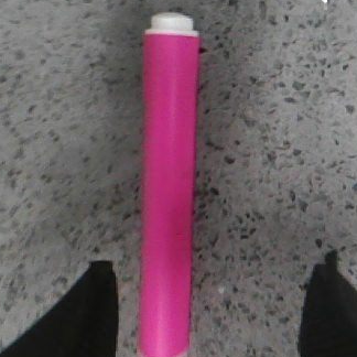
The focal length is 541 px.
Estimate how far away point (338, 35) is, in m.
0.157
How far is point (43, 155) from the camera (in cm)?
17.9
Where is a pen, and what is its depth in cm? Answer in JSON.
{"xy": [169, 192], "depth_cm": 15.7}
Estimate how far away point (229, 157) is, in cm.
16.7
